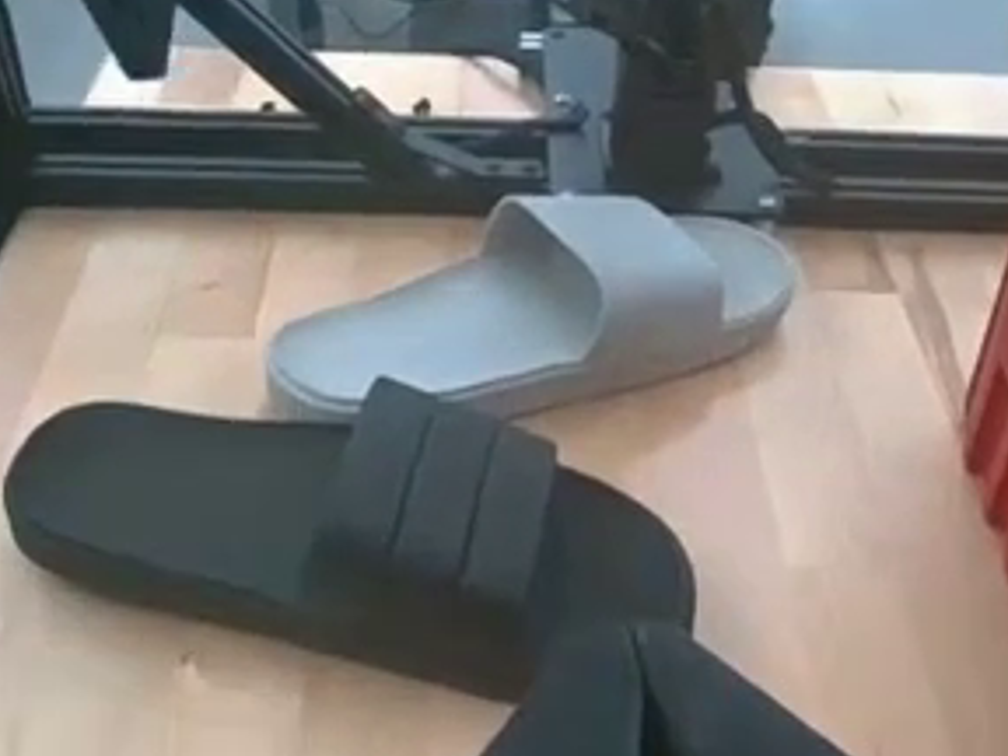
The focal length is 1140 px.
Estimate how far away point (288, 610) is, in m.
0.41
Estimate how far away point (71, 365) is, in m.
0.54
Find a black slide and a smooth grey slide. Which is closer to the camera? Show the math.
Black slide: at (390, 537), depth ≈ 38.6 cm
Smooth grey slide: at (610, 295), depth ≈ 49.4 cm
Compare the depths: 38.6 < 49.4
Closer: black slide
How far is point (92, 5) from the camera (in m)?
0.31
